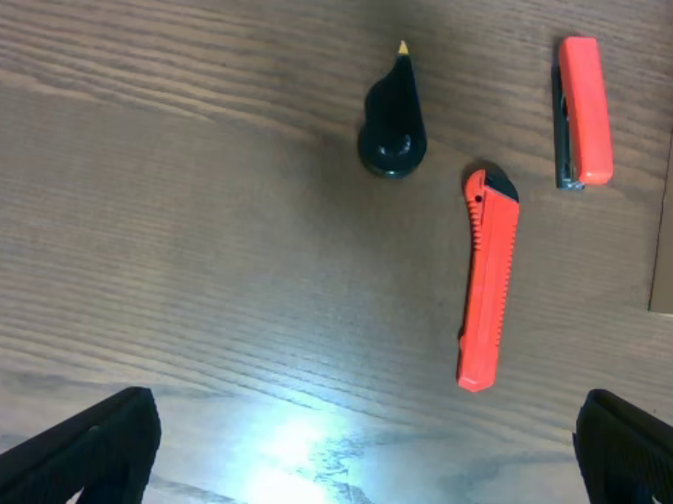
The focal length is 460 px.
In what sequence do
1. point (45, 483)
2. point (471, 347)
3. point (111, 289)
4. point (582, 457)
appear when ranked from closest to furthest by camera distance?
point (45, 483)
point (582, 457)
point (471, 347)
point (111, 289)

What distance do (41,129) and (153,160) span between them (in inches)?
3.23

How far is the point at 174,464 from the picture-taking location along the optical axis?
307 millimetres

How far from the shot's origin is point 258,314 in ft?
1.031

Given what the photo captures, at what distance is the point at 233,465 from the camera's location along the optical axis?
30.6cm

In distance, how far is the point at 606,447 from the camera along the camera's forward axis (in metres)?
0.082

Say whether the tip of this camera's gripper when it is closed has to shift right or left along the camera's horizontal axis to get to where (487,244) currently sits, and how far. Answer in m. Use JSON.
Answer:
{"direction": "right", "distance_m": 0.096}

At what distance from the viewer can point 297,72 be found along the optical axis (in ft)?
1.076

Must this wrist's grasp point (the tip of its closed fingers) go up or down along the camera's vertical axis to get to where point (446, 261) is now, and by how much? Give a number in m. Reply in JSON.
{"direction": "up", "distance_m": 0.028}

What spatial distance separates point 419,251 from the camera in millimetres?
315

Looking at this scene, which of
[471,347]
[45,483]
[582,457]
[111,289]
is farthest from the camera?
[111,289]

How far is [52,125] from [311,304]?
22.1 centimetres

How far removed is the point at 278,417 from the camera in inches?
12.13

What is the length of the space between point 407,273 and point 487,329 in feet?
0.213

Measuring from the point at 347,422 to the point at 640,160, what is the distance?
280 millimetres

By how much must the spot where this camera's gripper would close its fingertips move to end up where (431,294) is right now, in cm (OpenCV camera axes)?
(6.1, -0.4, 21.7)

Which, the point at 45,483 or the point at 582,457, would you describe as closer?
the point at 45,483

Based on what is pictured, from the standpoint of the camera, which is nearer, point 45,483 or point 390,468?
point 45,483

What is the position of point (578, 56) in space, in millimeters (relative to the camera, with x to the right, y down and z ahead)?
(160, -130, 291)

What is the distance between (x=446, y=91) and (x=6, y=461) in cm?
32.1

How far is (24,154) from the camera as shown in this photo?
32.8 centimetres

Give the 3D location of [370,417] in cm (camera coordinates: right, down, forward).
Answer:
(2.4, 11.2, 30.6)

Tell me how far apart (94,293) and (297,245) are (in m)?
0.142

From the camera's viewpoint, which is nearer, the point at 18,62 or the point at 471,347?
the point at 471,347

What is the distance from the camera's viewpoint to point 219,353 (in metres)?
0.313

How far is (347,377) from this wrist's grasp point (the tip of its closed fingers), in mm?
220

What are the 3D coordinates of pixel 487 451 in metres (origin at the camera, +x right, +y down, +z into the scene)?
(0.103, 0.136, 0.302)
